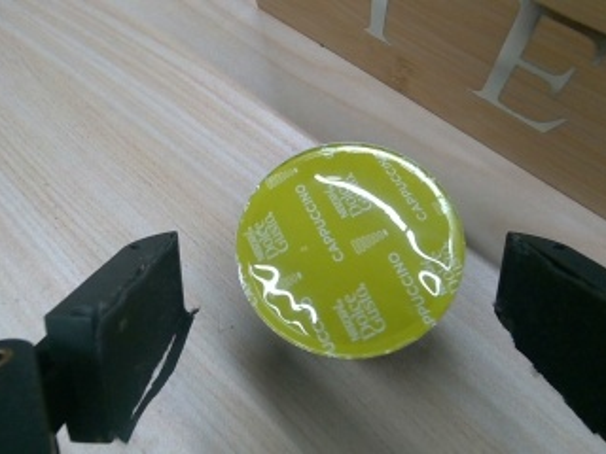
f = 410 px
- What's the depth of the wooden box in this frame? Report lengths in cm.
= 12
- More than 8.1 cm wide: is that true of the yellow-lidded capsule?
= Nope
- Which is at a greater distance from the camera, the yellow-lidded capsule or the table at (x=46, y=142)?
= table
